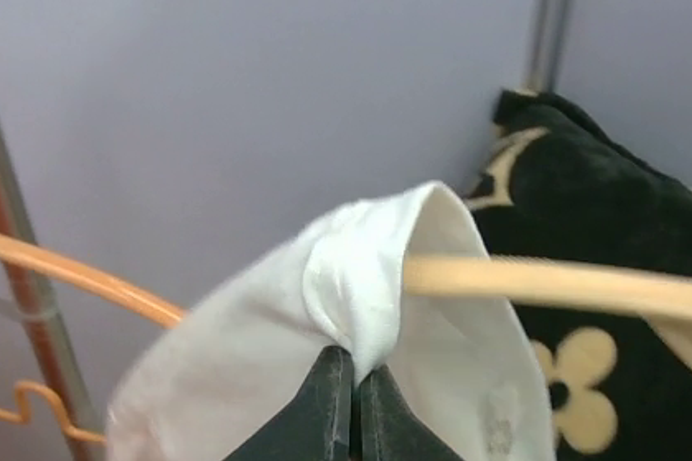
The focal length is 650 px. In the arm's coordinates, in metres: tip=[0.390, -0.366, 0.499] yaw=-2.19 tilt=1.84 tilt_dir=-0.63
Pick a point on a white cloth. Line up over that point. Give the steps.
White cloth: at (236, 361)
Where the gripper would land: (357, 369)
Gap right in the picture ≈ -0.031 m
Gap up in the picture ≈ 0.010 m
Picture right, in the arm's axes = (cos(yaw), sin(yaw)) = (cos(-2.19), sin(-2.19)) = (-0.580, -0.814)
Picture up, in the arm's axes = (-sin(yaw), cos(yaw)) = (0.814, -0.580)
Move = gap right * picture right + gap up * picture up = -0.031 * (-0.580, -0.814) + 0.010 * (0.814, -0.580) = (0.026, 0.019) m
Target = tip + move = (0.390, -0.366) + (0.026, 0.019) = (0.416, -0.347) m
Length of the move = sqrt(0.026^2 + 0.019^2) = 0.032 m
Already lined up (within 0.02 m)? 0.032 >= 0.02, so no
